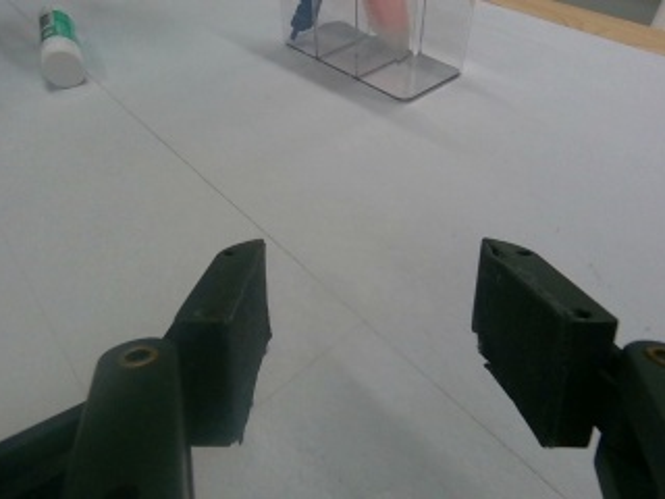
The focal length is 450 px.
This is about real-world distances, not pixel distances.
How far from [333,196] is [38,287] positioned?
0.135 m

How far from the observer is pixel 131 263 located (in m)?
0.197

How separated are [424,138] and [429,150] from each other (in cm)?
1.1

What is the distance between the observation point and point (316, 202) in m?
0.219

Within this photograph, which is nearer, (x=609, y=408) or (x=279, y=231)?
(x=609, y=408)

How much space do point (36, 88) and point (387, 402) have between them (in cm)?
31.8

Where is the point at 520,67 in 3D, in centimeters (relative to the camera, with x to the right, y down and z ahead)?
(12.7, -12.3, 30.3)

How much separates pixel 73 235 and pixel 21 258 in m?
0.023

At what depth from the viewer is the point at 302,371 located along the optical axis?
0.159 meters

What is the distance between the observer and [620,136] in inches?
9.75

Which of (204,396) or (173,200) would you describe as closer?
(204,396)

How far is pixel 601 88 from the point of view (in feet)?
0.926

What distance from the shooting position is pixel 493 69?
0.991 ft

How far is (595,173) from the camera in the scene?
0.227 m

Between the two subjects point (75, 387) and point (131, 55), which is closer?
point (75, 387)

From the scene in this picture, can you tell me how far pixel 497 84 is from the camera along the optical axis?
0.949 feet

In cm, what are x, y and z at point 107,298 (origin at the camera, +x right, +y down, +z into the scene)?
(-9.2, 2.0, 18.4)

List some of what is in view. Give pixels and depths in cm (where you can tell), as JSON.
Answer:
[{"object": "glue stick", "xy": [59, 48], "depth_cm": 29.5}, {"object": "clear plastic box", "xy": [391, 65]}]
